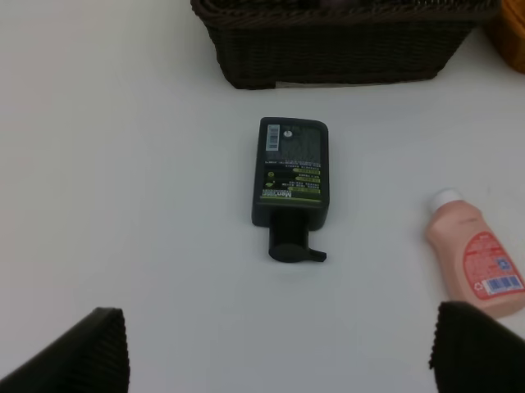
> Which edge of the pink bottle at (481, 276), right or left as the camera sees it, should a person grab to hold it at the end nearest the gripper?
Left.
> If I tell the robot to shift its gripper rightward in the camera frame, will that help it reach the pink bottle at (481, 276)?
Yes.
